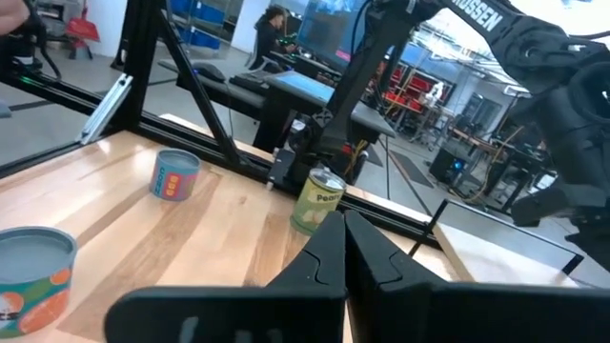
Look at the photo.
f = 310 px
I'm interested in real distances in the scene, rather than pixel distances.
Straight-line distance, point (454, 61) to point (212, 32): 3.40m.
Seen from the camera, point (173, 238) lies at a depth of 0.40m.
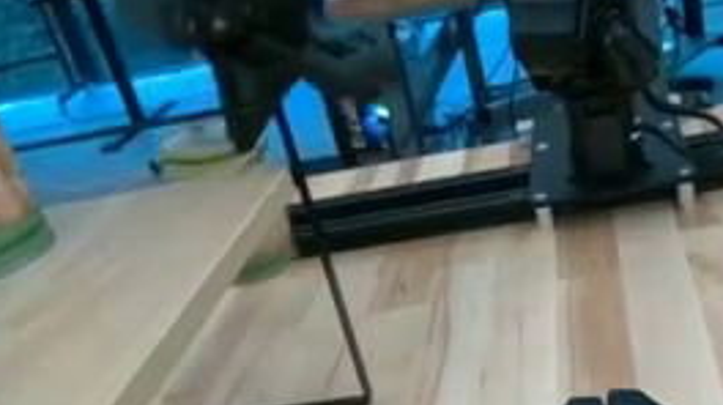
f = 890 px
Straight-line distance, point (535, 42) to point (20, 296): 0.38m.
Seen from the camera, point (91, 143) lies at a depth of 3.98m.
